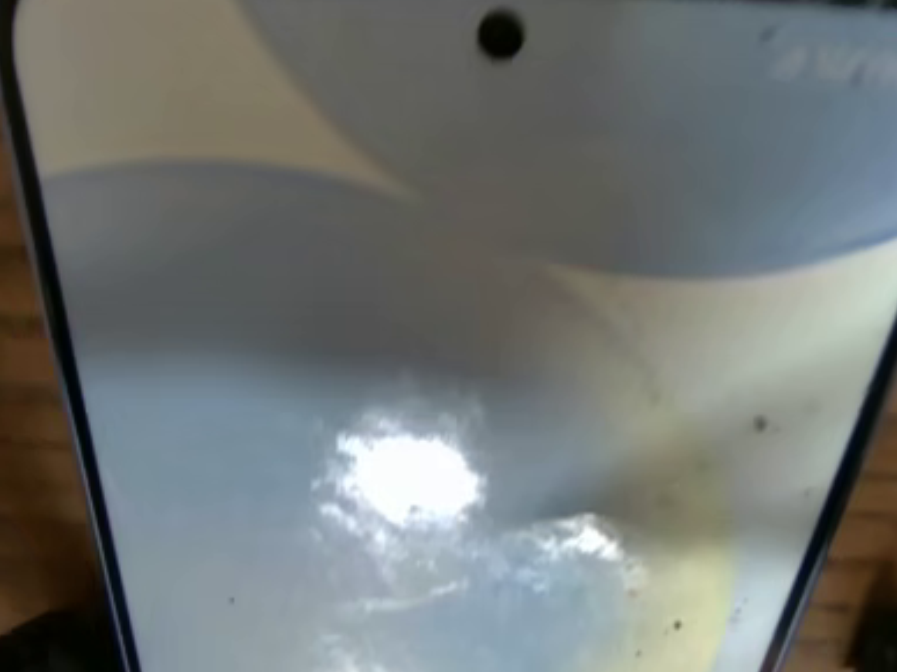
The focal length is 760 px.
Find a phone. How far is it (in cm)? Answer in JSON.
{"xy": [494, 225], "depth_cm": 6.4}
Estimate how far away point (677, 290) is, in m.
0.067
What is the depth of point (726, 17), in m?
0.056
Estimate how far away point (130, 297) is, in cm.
6.7
